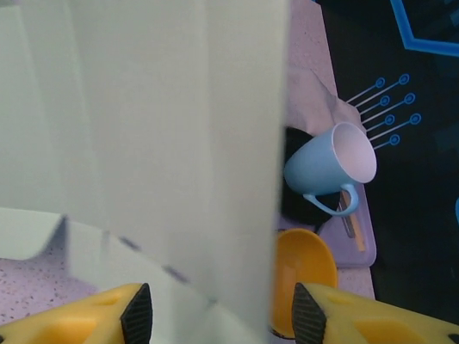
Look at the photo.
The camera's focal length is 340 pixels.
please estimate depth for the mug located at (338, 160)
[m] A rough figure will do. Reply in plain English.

By my estimate, the mug located at (338, 160) is 0.40 m from the camera.

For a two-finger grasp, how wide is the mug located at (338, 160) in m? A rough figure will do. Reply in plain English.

From the image, the width of the mug located at (338, 160) is estimated at 0.09 m.

